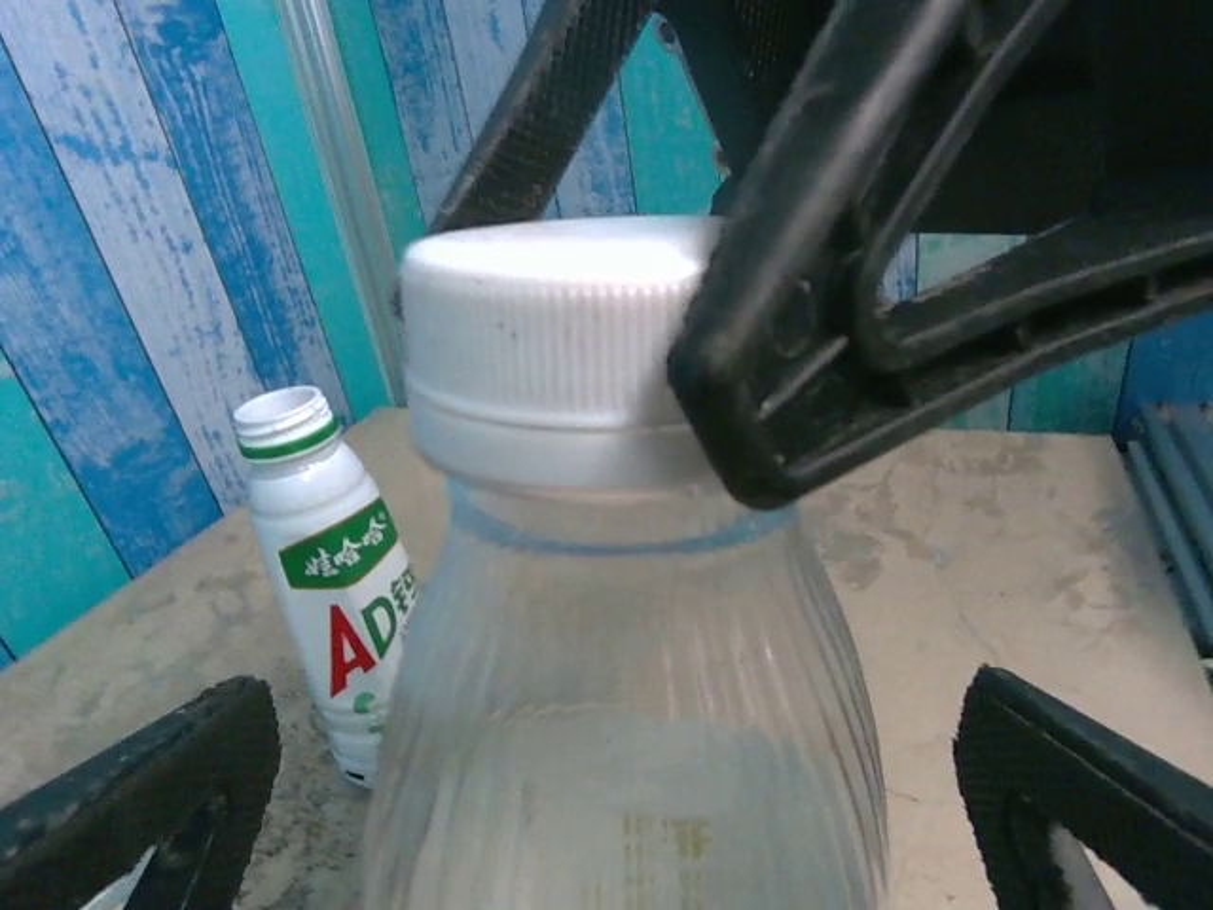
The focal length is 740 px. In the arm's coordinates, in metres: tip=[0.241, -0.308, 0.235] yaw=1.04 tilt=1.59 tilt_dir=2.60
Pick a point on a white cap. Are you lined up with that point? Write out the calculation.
White cap: at (550, 313)
Where the gripper would land if lowered straight down: (614, 712)
Gap right in the image ≈ 0.005 m, ignoring height (the point only appears left of the landing spot because of the viewpoint)
Gap up in the image ≈ -0.020 m, ignoring height (the point only appears above the landing spot because of the viewpoint)
Image right, in the arm's axes = (cos(yaw), sin(yaw)) = (cos(1.04), sin(1.04)) = (0.506, 0.862)
Image up, in the arm's axes = (-sin(yaw), cos(yaw)) = (-0.862, 0.506)
Move = gap right × image right + gap up × image up = 0.005 × (0.506, 0.862) + (-0.020) × (-0.862, 0.506) = (0.020, -0.006) m
Target = tip + move = (0.241, -0.308) + (0.020, -0.006) = (0.261, -0.314) m
Length of the move = √(0.020² + (-0.006)²) = 0.021 m
Lined up (within 0.02 m)? 0.021 ≥ 0.02, so no
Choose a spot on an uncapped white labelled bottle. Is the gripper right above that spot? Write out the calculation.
Uncapped white labelled bottle: at (338, 569)
Where the gripper would land if lowered straight down: (614, 712)
Gap right in the image ≈ -0.131 m
Gap up in the image ≈ 0.184 m
Image right, in the arm's axes = (cos(yaw), sin(yaw)) = (cos(1.04), sin(1.04)) = (0.506, 0.862)
Image up, in the arm's axes = (-sin(yaw), cos(yaw)) = (-0.862, 0.506)
Move = gap right × image right + gap up × image up = -0.131 × (0.506, 0.862) + 0.184 × (-0.862, 0.506) = (-0.225, -0.020) m
Target = tip + move = (0.241, -0.308) + (-0.225, -0.020) = (0.016, -0.328) m
Length of the move = √((-0.225)² + (-0.020)²) = 0.226 m
Lined up (within 0.02 m)? 0.226 ≥ 0.02, so no
